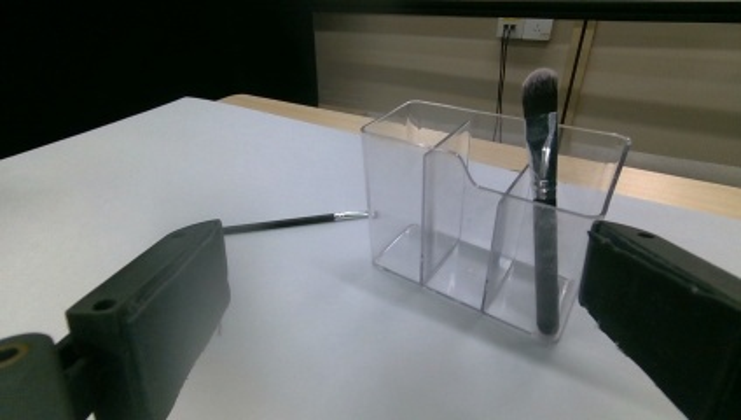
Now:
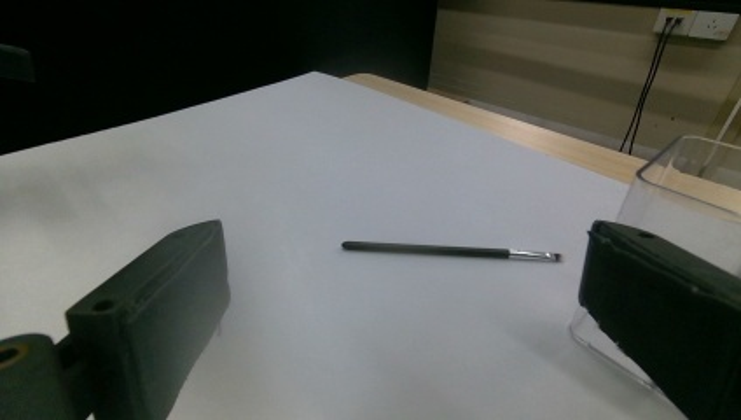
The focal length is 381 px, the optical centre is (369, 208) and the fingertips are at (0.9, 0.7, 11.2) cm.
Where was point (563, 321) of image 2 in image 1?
[367, 256]
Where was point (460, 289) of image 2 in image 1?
[292, 250]
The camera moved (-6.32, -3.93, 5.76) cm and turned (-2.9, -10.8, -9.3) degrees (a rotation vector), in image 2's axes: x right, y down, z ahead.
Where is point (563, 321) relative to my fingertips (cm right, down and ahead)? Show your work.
Match in image 1: (367, 256)
Lens distortion: small
Without the rotation = (367, 256) rotated by (2.9, 10.8, 9.3) degrees = (433, 242)
Parallax in x = 433 − 563 = -130 px
Pixels from centre = 433 − 369 = 64 px
Depth = (focal length × move right − pixels from centre × move ahead) / parallax = (381 × (-6.32) − 64 × 5.76) / (-130) = (-2407.92 − 368.64) / (-130) = -2776.56 / (-130) = 21.4 cm
Right of the camera = (x − centre x) × depth / focal length = (563 − 369) × 21.4 / 381 = 10.9 cm
Down from the camera = (y − centre y) × depth / focal length = (321 − 208) × 21.4 / 381 = 6.3 cm
Offset = (right, down, depth) − fingertips = (10.9, 6.3, 21.4) − (0.9, 0.7, 11.2) = (10.0, 5.6, 10.2) cm
If I closed now, would that point be between the fingertips? no
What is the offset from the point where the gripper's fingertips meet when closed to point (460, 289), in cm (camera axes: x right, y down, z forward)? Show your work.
Match in image 1: (292, 250)
Lens distortion: small
Without the rotation = (292, 250) rotated by (2.9, 10.8, 9.3) degrees = (361, 223)
Parallax in x = 361 − 460 = -99 px
Pixels from centre = 361 − 369 = -8 px
Depth = (focal length × move right − pixels from centre × move ahead) / parallax = (381 × (-6.32) − (-8) × 5.76) / (-99) = (-2407.92 − (-46.08)) / (-99) = -2361.84 / (-99) = 23.9 cm
Right of the camera = (x − centre x) × depth / focal length = (460 − 369) × 23.9 / 381 = 5.7 cm
Down from the camera = (y − centre y) × depth / focal length = (289 − 208) × 23.9 / 381 = 5.1 cm
Offset = (right, down, depth) − fingertips = (5.7, 5.1, 23.9) − (0.9, 0.7, 11.2) = (4.8, 4.4, 12.7) cm
If I closed now, would that point be between the fingertips? no
